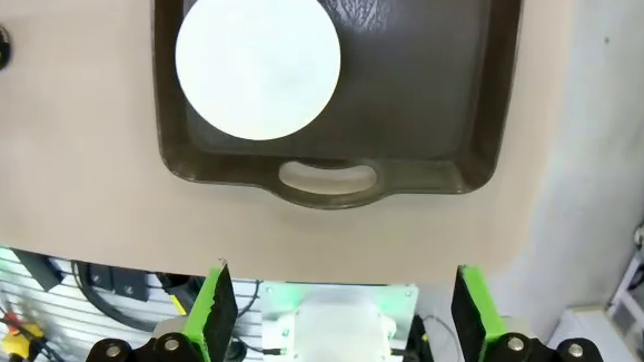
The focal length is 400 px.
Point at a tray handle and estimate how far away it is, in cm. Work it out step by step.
Location: (315, 187)
Opposite edges: (273, 184), (384, 186)
Apparent span = √((384 - 273)² + (186 - 184)²) = 111 px
True span ≈ 9.5 cm
Depth = focal length · true span / apparent span = 400 · 9.5 / 111 = 34.2 cm
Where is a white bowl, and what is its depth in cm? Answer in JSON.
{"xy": [258, 54], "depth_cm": 25.5}
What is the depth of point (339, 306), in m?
0.570
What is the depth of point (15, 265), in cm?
57.7
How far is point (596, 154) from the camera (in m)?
1.410
